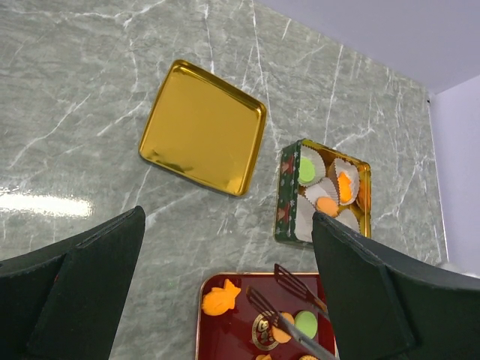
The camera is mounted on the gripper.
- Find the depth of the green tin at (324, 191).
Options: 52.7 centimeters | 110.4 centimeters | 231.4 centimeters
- 52.7 centimeters
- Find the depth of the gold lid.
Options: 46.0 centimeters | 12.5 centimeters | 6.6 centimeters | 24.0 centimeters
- 46.0 centimeters
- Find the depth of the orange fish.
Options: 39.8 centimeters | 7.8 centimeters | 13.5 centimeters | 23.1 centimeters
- 39.8 centimeters
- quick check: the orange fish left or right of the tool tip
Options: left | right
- left
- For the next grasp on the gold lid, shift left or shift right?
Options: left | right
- left
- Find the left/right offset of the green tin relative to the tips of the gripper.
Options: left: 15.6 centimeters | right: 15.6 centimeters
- right: 15.6 centimeters
